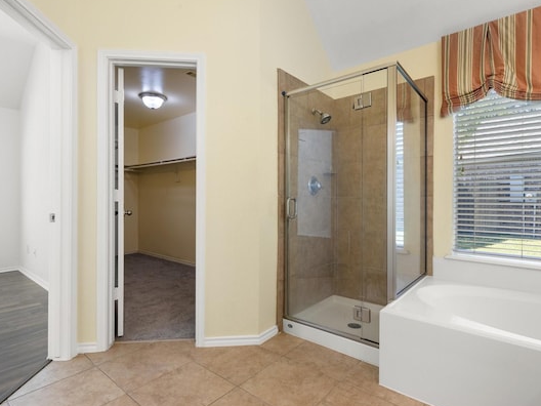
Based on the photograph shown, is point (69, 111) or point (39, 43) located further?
point (39, 43)

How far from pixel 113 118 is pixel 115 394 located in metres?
1.76

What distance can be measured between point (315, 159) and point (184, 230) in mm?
3215

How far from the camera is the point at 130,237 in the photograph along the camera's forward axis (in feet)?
19.0

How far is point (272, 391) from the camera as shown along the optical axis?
160 cm

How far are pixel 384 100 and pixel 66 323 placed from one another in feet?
8.71

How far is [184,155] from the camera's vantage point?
16.2ft

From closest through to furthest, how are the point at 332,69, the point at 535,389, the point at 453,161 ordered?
the point at 535,389 < the point at 453,161 < the point at 332,69

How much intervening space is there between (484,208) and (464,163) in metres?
0.39

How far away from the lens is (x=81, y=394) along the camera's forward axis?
1.57 meters

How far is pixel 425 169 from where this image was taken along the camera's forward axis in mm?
2486

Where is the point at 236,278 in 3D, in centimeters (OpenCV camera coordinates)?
(-25, 56, 213)

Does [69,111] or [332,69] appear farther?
[332,69]

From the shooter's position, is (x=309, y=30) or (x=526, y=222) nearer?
(x=526, y=222)

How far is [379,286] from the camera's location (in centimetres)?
207

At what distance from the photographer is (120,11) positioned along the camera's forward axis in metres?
2.02

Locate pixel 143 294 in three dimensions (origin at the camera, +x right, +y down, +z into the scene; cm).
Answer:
(-144, 104, 327)

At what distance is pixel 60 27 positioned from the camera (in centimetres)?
193

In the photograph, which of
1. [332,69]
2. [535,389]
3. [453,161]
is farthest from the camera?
[332,69]

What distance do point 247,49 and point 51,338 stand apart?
7.96 ft

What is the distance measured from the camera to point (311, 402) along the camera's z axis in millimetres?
1508

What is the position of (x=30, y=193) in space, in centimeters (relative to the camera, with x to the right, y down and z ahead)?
(-320, -13, 383)

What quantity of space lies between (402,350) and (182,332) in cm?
162
